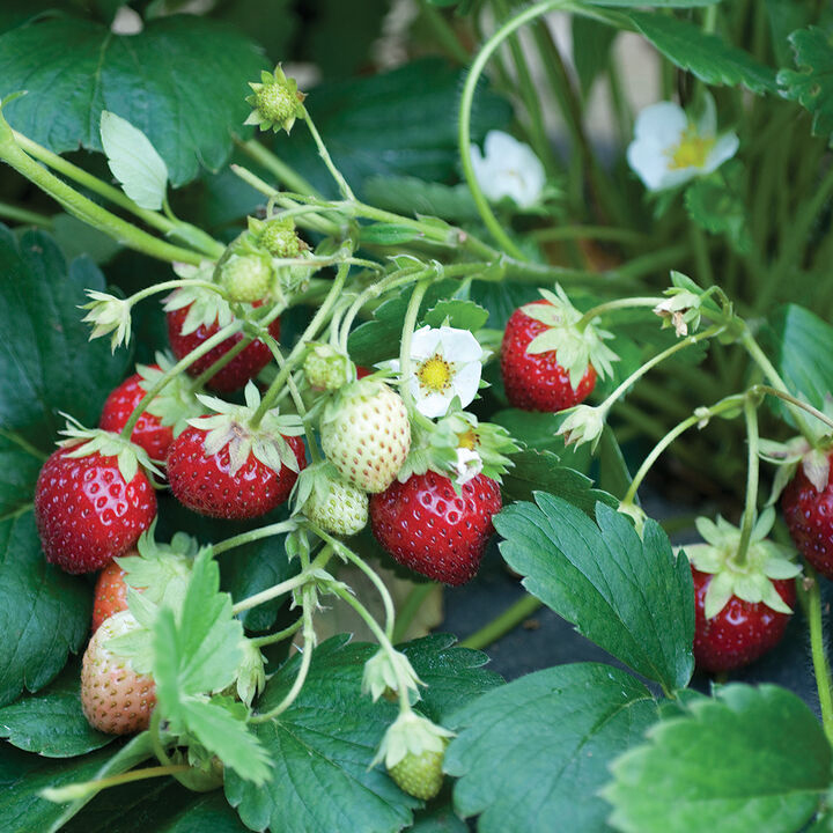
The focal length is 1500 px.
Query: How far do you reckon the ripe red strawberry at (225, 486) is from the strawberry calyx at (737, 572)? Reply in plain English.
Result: Straight-line distance, the ripe red strawberry at (225, 486) to the strawberry calyx at (737, 572): 9.2 cm.
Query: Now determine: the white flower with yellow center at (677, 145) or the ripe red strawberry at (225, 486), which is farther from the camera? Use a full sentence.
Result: As for the white flower with yellow center at (677, 145) and the ripe red strawberry at (225, 486), the farther away is the white flower with yellow center.
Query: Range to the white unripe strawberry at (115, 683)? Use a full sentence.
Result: The depth at the white unripe strawberry at (115, 683) is 24.6 cm.
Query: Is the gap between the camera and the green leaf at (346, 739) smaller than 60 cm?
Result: yes
